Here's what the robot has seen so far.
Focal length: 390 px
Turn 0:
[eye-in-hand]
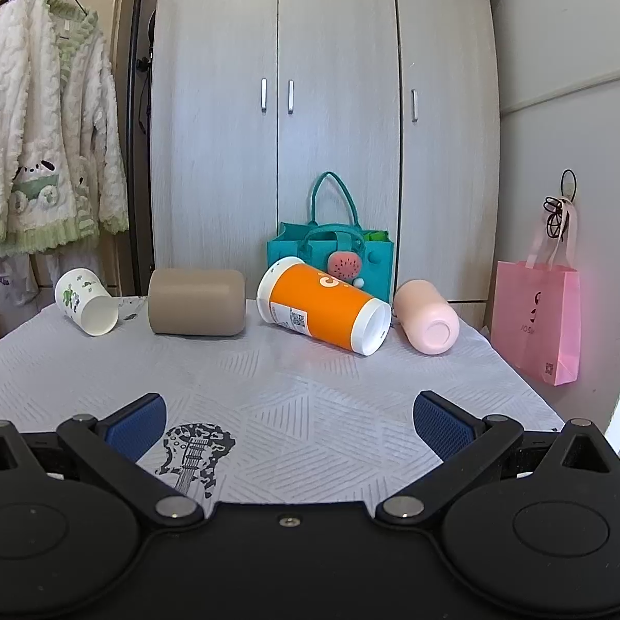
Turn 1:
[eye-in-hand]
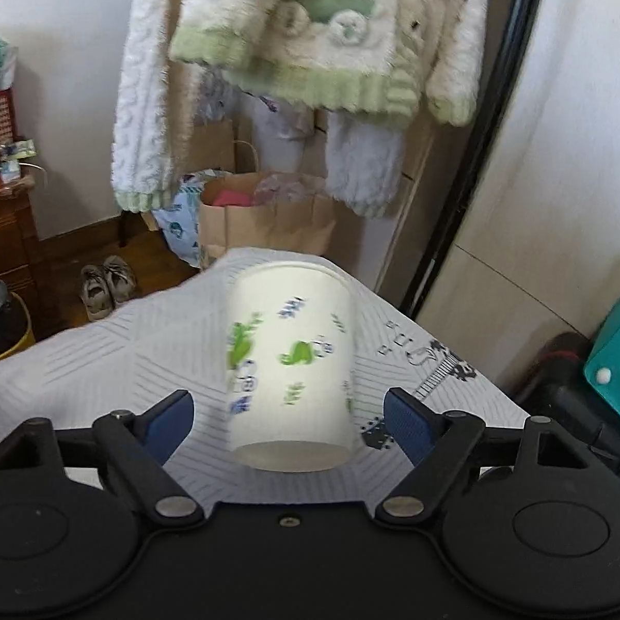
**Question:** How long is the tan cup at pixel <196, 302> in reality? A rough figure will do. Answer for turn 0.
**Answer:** Around 0.11 meters

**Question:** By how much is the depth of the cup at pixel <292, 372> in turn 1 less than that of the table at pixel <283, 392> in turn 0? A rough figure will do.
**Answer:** 0.18 meters

